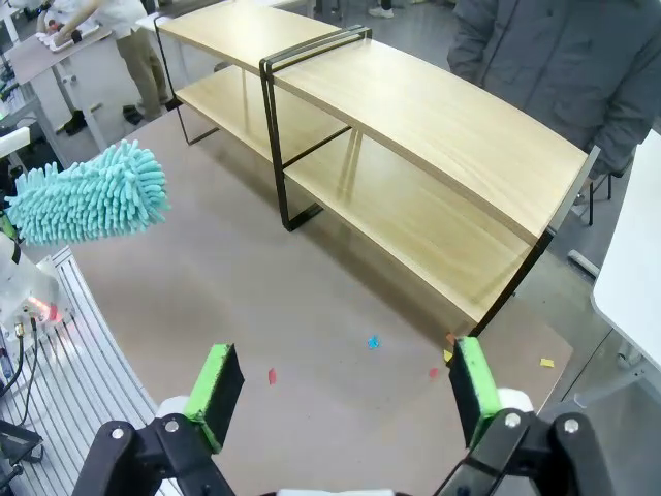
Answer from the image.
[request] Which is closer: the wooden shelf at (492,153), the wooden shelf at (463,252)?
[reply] The wooden shelf at (492,153).
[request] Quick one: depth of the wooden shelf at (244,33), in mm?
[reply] The wooden shelf at (244,33) sits about 561 mm away.
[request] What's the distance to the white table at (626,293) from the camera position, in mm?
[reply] It's roughly 664 mm from the lens.
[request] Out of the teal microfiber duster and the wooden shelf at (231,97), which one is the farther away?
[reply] Farther: the wooden shelf
